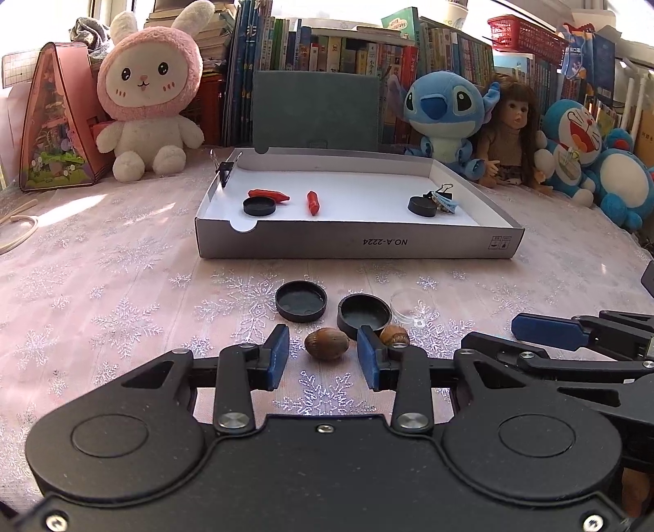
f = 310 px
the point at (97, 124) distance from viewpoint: 35 cm
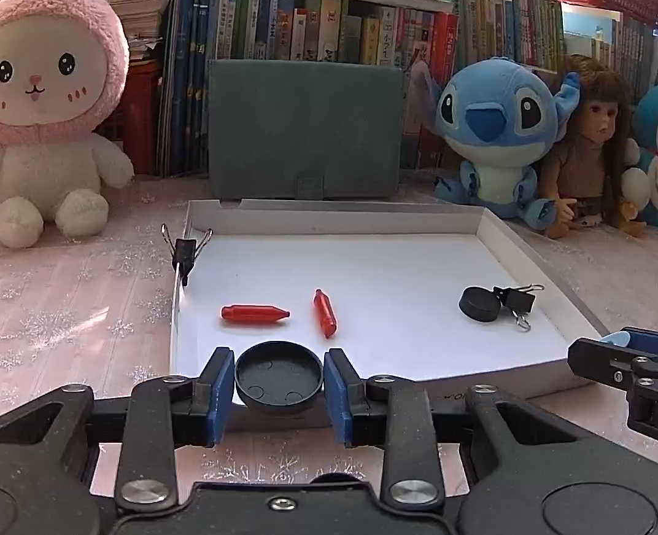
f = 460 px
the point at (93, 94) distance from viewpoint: 34 cm
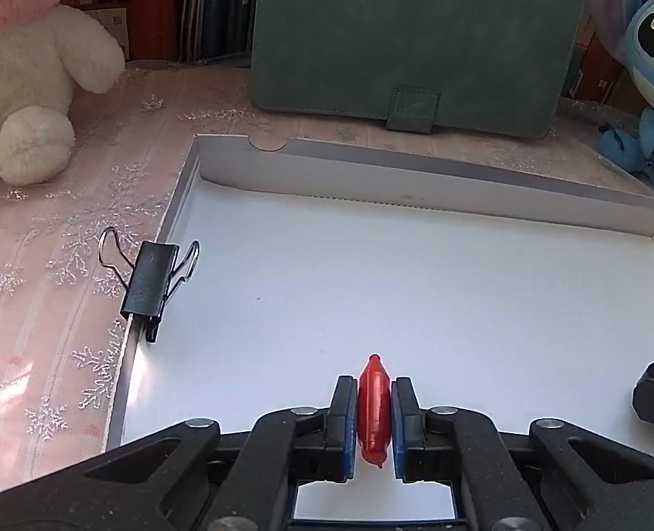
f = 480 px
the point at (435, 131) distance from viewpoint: 32 cm
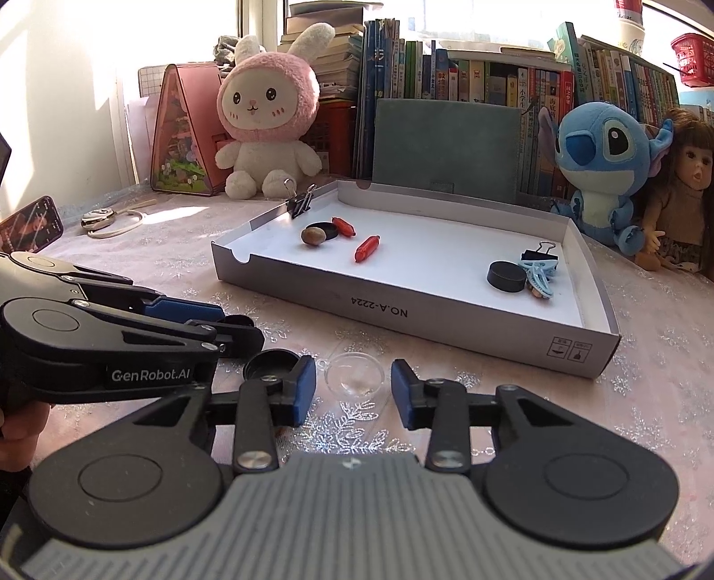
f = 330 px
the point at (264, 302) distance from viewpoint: 24 cm
